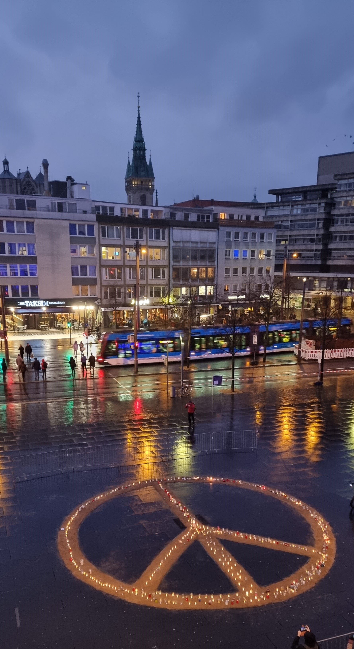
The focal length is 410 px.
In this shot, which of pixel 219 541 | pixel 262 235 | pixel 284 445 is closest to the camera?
pixel 219 541

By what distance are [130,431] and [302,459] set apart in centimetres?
796

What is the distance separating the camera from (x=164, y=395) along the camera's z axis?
26047mm

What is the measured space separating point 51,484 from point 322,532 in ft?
29.9

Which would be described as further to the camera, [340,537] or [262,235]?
[262,235]

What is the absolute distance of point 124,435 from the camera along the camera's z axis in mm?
19406

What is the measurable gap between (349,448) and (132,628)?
507 inches

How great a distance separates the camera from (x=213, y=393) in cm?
2656

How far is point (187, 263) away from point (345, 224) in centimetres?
3884

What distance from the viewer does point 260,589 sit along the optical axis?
32.2 feet

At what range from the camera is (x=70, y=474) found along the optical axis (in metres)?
15.4

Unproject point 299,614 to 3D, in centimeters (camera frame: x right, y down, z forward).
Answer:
(271, 640, 914)

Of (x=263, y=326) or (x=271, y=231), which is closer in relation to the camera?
(x=263, y=326)

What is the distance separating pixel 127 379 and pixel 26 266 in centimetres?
2554

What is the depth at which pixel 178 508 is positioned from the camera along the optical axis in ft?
43.7

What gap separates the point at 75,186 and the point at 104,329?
805 inches

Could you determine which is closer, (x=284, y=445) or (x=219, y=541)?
(x=219, y=541)

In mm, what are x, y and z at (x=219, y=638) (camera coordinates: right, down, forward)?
(875, 6444, 8477)

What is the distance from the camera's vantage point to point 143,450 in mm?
17750

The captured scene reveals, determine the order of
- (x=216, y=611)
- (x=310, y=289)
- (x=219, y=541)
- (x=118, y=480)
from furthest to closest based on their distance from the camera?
1. (x=310, y=289)
2. (x=118, y=480)
3. (x=219, y=541)
4. (x=216, y=611)

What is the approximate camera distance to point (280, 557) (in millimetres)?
11016

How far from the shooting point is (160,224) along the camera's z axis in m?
55.5

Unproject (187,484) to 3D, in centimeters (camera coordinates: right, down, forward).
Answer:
(37, 578, 1495)
